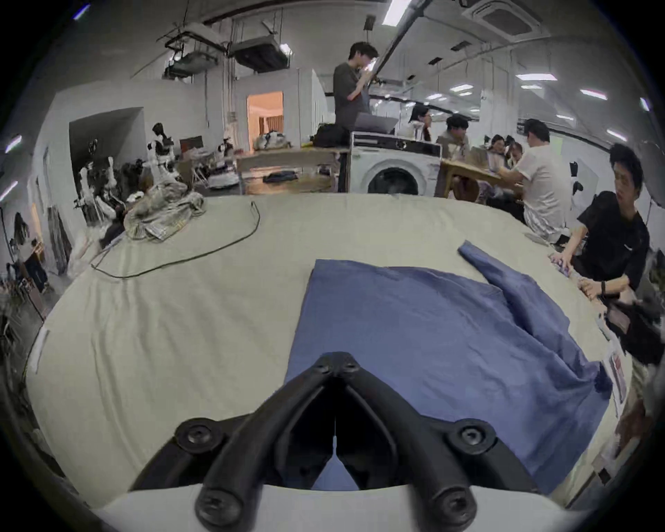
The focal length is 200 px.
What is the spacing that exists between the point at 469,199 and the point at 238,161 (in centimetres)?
227.2

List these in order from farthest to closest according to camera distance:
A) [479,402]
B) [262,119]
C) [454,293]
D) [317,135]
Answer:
1. [262,119]
2. [317,135]
3. [454,293]
4. [479,402]

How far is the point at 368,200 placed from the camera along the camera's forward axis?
0.722m

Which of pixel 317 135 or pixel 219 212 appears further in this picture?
pixel 317 135

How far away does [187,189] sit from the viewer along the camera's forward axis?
0.687 m

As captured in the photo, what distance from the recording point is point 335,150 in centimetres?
111.6

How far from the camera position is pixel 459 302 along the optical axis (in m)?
0.294

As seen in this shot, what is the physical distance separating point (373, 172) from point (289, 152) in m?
0.558

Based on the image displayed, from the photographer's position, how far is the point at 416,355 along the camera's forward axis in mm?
224

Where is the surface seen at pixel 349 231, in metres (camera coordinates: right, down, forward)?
(0.042, -0.089, 0.493)

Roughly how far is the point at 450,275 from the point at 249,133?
260.73 inches

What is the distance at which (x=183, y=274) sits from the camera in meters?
0.337

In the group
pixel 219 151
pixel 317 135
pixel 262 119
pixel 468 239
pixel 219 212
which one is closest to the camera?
pixel 468 239

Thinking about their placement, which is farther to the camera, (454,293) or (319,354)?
(454,293)

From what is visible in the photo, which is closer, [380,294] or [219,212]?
[380,294]

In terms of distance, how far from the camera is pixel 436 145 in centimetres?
98.6

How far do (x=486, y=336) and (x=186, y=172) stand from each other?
4.831 metres

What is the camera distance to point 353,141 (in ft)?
3.322

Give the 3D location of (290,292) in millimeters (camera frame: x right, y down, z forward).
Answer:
(-69, 42, 312)

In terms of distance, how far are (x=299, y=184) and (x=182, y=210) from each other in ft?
3.627

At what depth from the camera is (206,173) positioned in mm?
3140

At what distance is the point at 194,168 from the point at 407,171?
418.6 cm

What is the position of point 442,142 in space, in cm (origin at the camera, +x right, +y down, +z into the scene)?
(79.1, -90.3, 110.0)
